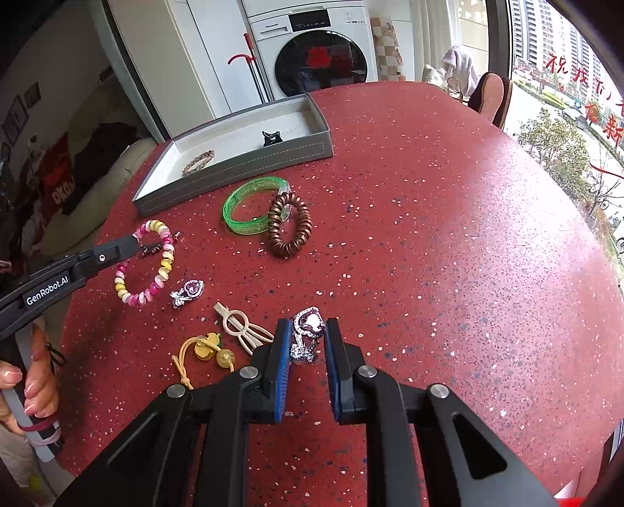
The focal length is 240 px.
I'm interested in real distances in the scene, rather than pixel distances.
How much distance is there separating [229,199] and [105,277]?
22.4 centimetres

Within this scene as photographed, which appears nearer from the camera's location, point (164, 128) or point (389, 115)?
point (389, 115)

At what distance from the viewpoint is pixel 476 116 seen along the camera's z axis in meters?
0.290

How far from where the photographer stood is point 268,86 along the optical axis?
3.295 ft

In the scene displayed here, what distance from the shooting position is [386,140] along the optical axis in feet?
0.907

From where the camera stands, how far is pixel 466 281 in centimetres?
15.2

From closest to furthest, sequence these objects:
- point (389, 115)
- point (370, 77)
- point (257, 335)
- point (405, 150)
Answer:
point (257, 335) → point (405, 150) → point (389, 115) → point (370, 77)

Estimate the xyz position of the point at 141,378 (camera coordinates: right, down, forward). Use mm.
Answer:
(-147, 101, 161)

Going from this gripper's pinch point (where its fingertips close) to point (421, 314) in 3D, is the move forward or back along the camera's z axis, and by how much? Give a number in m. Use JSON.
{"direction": "forward", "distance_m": 0.019}

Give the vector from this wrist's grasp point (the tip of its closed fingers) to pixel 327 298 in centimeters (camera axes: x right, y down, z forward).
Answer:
(1.5, -1.3, 4.2)

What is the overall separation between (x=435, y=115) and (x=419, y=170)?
7.69 inches

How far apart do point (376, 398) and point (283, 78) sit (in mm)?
1405

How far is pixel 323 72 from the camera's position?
3.181 feet

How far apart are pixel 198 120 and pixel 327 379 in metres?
1.197

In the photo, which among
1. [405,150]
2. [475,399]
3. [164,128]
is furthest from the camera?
[164,128]

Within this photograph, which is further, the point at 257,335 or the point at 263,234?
the point at 263,234

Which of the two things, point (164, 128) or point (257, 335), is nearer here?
point (257, 335)

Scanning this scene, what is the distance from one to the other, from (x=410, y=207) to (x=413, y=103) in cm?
31.6

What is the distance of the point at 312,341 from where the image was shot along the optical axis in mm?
118

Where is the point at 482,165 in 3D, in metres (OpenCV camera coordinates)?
(0.219, -0.125, 0.217)

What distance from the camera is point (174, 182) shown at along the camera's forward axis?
0.864 ft

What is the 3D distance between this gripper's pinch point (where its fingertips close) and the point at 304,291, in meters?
0.052

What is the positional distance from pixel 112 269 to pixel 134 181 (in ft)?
0.959

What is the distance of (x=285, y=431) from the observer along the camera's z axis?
0.124m

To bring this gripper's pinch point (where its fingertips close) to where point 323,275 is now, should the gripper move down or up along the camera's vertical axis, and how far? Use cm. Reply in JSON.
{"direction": "up", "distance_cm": 2.9}

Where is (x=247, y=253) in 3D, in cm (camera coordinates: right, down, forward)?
(-5.2, -1.2, 21.3)

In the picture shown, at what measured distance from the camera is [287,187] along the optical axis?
0.232 meters
